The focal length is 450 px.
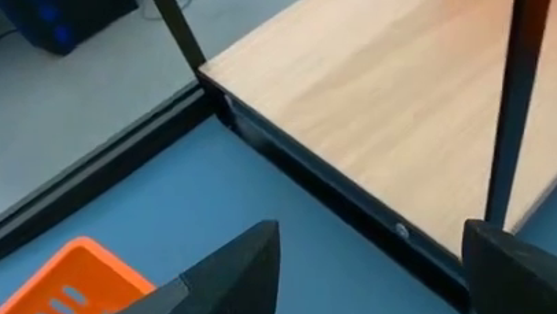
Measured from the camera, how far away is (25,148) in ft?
6.309

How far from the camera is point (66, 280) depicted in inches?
7.91

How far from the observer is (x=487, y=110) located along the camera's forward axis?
201 mm

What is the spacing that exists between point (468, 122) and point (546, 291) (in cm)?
14.6

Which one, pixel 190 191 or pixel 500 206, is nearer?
pixel 500 206

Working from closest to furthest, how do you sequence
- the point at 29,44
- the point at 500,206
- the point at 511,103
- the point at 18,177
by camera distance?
the point at 511,103 < the point at 500,206 < the point at 18,177 < the point at 29,44

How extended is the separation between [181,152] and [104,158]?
4.7cm

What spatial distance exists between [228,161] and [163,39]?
80.85 inches

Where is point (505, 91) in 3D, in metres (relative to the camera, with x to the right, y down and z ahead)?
(0.048, -0.014, 0.090)

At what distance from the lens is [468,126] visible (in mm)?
198

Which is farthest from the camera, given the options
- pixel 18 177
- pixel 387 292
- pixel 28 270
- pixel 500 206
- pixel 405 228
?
pixel 18 177

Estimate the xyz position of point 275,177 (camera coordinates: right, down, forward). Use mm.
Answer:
(-1, 12, 269)

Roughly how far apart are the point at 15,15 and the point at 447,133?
249.0cm

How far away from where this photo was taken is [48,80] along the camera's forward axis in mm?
2239

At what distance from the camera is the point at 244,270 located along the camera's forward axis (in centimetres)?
7.9

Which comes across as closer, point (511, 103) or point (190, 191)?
point (511, 103)

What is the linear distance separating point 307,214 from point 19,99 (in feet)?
7.584

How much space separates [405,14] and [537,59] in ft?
0.625

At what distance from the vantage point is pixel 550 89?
7.83 inches

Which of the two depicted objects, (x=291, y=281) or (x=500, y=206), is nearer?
(x=500, y=206)

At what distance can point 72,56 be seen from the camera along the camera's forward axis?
2.327 m

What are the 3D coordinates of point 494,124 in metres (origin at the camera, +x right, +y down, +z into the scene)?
(0.100, -0.015, 0.195)

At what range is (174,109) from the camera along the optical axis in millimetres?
308
